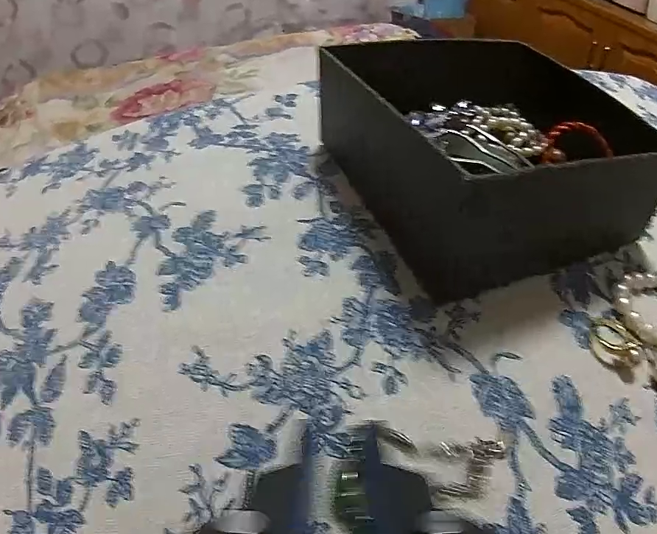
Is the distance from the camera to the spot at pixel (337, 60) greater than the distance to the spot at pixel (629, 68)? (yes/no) no
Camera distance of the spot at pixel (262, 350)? 15.0 centimetres
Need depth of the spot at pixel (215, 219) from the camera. 20.0 centimetres
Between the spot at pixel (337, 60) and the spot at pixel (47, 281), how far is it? 16.2 centimetres
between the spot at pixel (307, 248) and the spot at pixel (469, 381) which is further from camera the spot at pixel (307, 248)
